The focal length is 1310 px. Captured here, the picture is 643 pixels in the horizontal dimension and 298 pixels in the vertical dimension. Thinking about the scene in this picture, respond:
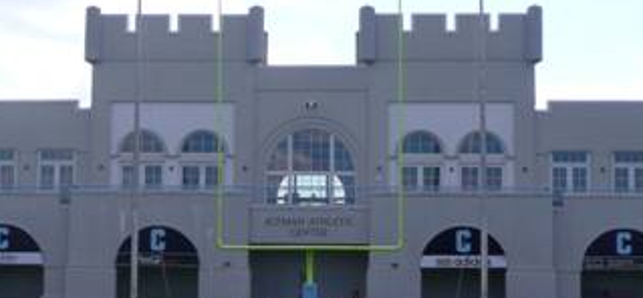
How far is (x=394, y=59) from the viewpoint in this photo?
159 feet

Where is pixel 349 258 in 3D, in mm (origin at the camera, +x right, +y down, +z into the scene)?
(1000, 3913, 46826)

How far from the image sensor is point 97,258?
44378mm

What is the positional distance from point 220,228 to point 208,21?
8748 millimetres

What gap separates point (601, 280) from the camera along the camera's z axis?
47.0 m

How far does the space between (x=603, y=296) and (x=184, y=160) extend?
15.8 m

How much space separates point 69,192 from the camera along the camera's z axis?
45.1 m

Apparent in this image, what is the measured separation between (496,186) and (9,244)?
694 inches

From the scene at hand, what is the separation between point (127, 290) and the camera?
4607 cm

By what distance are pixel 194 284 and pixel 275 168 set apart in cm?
535

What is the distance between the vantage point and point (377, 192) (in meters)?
44.5

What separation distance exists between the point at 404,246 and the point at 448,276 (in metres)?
2.69

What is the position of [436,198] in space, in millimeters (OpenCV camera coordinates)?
(3890, 1676, 44743)

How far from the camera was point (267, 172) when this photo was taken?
48.0m

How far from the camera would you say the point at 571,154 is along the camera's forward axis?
4927 cm

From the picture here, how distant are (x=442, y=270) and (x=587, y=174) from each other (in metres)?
7.42

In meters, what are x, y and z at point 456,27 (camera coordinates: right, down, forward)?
(4.94, -4.47, 48.41)

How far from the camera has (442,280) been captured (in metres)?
46.2
